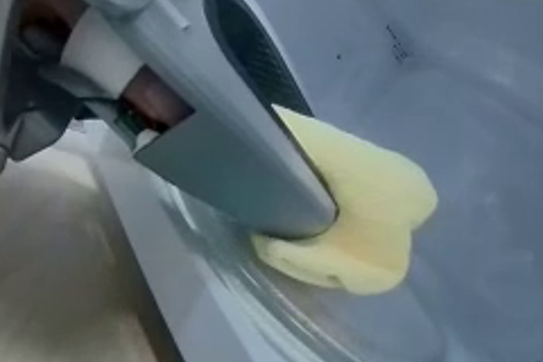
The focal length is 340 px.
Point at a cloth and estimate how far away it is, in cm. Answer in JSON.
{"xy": [354, 222], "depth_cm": 13.5}
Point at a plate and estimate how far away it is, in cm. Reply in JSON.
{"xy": [440, 304], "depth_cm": 25.1}
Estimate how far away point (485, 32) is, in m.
0.208
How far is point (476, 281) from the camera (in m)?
0.275
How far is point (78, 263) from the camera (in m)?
0.153
